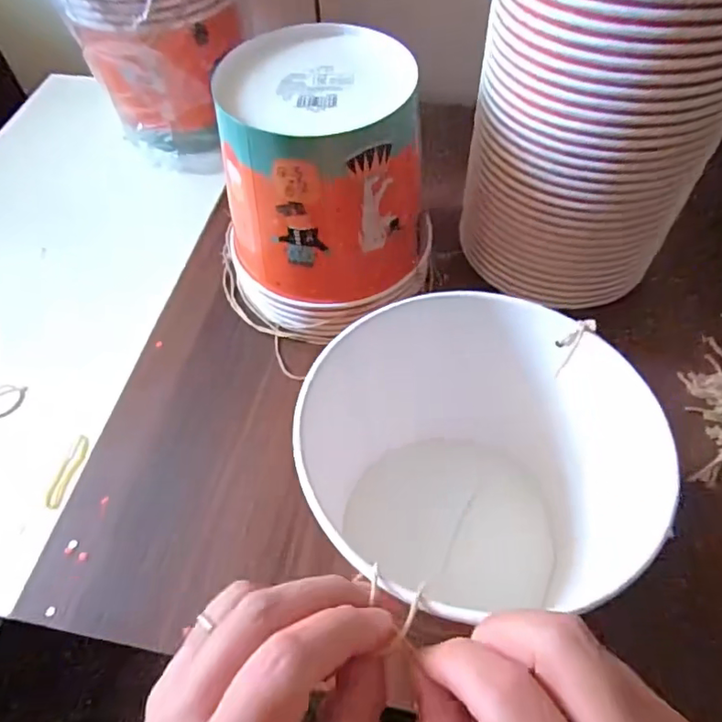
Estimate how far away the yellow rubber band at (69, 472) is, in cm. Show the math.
Endpoints: (87, 436), (48, 508)
Actual size ≈ 5.8 cm
Size in pixels = √((87 − 48)² + (508 − 436)²) = 82 px
Focal length ≈ 560 px
Depth = focal length × actual size ÷ size in pixels = 560 × 5.8 ÷ 82 = 39.6 cm
